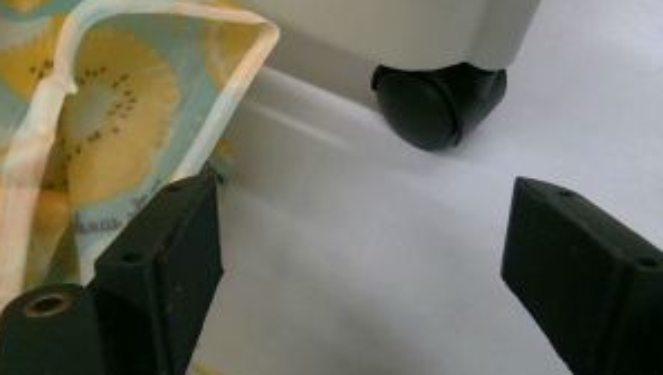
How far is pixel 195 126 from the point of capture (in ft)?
0.402

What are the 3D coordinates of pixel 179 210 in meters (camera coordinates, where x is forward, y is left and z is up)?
(0.080, 0.025, -0.004)

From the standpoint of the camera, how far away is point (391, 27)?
127mm

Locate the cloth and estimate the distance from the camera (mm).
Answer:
[16, 114], 113 mm

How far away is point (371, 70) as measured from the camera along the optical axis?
0.188 metres

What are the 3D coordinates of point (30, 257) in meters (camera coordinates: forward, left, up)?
(0.114, 0.072, -0.017)

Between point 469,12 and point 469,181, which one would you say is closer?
point 469,12

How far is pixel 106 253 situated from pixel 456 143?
0.117m

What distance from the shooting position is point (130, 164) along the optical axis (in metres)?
0.121

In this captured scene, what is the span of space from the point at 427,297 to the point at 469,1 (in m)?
0.082

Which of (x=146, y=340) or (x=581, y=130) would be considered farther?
(x=581, y=130)

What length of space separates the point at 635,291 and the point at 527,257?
0.083ft

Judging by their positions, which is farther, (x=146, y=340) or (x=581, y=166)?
(x=581, y=166)

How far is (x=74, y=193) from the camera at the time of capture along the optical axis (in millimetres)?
120

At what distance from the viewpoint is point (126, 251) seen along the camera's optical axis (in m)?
0.069

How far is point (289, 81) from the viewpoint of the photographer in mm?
186

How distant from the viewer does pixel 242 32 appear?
4.94 inches

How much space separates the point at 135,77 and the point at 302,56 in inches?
3.25
